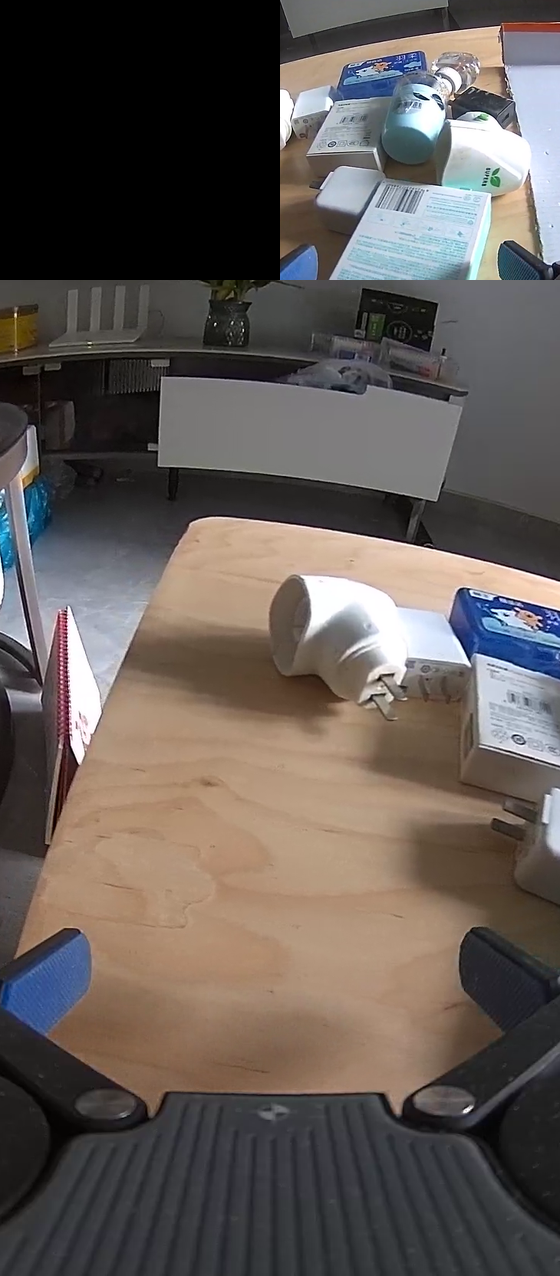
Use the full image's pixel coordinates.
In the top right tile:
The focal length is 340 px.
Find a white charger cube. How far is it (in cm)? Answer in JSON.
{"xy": [344, 197], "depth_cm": 21.2}
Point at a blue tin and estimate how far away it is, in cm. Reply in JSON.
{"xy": [382, 73], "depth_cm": 31.9}
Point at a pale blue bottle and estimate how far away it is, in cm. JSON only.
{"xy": [411, 125], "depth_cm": 23.4}
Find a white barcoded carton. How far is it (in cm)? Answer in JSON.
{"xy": [346, 139], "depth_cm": 26.0}
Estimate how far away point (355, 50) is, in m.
0.45
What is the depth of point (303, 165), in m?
0.29
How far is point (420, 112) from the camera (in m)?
0.24
